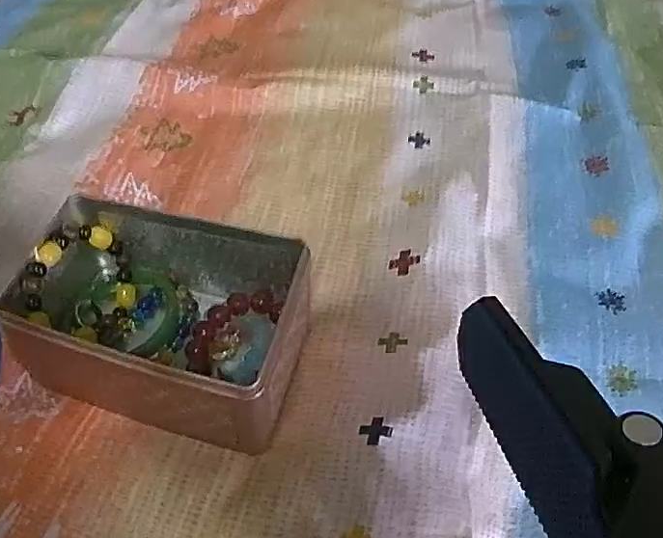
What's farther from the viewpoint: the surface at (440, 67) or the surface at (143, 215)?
the surface at (440, 67)
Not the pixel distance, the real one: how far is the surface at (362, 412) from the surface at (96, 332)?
15.6 centimetres
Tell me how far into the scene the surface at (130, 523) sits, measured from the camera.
25.5 centimetres
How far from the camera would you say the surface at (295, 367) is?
32.3 centimetres
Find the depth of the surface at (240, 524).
26.2 centimetres
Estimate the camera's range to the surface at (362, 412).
29.7 centimetres
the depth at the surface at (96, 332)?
32.3 centimetres
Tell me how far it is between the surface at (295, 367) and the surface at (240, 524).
9.3 centimetres
